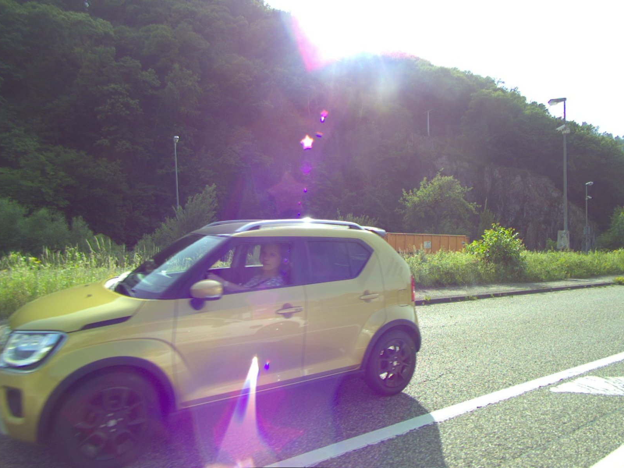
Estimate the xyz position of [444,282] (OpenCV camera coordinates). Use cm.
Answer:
(138, 50, 412)

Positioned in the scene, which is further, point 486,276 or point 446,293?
point 486,276

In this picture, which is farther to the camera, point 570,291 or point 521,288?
point 521,288

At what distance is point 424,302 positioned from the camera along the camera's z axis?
12.7 ft

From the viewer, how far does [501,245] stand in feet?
45.0

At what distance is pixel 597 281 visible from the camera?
1220cm

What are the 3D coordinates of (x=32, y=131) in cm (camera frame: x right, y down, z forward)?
(-5241, -1844, 6936)

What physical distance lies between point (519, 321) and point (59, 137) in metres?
91.4

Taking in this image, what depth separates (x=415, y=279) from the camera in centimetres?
382

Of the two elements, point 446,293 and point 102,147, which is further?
point 102,147

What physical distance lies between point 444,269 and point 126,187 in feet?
245

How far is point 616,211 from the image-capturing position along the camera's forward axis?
2031 inches

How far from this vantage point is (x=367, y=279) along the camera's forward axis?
11.5ft

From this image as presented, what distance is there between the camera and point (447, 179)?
128ft

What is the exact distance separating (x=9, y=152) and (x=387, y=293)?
264ft

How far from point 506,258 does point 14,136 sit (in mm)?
78978

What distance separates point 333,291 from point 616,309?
7.35 m

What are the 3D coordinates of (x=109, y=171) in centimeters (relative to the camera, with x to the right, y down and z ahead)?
(-3443, -1024, 6372)

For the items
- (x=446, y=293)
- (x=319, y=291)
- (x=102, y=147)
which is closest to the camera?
(x=319, y=291)

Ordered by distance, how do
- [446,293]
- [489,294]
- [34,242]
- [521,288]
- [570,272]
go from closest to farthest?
1. [446,293]
2. [489,294]
3. [521,288]
4. [570,272]
5. [34,242]

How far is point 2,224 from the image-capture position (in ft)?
90.3

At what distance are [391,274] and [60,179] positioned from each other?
68.4 metres

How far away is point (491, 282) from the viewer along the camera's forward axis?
34.5 ft
